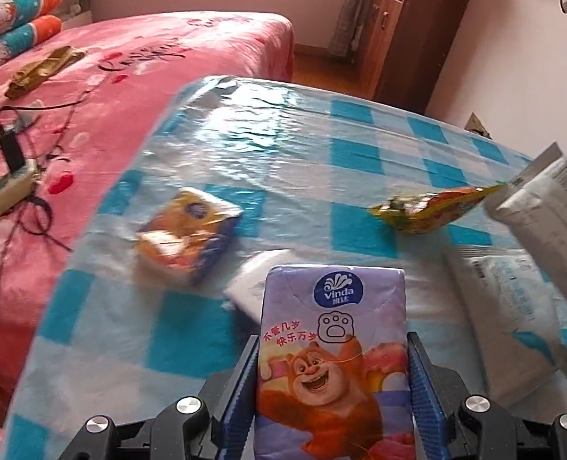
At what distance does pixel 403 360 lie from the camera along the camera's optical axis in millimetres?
95

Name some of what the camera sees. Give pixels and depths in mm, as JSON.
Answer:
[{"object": "orange-blue tissue pack", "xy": [187, 236], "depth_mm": 223}, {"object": "cartoon bear", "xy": [333, 365], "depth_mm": 97}, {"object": "white plastic pouch", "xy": [509, 305], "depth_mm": 199}, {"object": "white carton", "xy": [248, 284], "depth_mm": 190}, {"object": "wooden cabinet", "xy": [413, 29], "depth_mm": 1262}, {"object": "blue-checked table", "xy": [285, 135], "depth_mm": 350}]

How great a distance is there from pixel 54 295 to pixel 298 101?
361 millimetres

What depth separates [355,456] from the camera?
81mm

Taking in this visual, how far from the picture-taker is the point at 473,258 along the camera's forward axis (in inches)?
9.47

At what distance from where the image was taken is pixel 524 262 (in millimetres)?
228

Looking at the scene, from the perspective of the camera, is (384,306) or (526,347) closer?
(384,306)

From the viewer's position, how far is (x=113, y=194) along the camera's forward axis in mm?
256

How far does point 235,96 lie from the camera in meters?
0.404

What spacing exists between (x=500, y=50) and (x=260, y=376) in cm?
134.4

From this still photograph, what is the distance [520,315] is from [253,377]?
0.207 m

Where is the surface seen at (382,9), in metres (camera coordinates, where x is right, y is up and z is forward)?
(0.502, 1.280, 1.495)

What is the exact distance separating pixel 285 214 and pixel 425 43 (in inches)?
60.49

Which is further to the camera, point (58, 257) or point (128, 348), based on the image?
point (58, 257)

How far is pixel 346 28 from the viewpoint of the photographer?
2131mm

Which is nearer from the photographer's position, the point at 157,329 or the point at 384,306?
the point at 384,306

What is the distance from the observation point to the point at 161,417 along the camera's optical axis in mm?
70

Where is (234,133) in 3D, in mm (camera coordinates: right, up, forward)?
(-55, 105, 342)
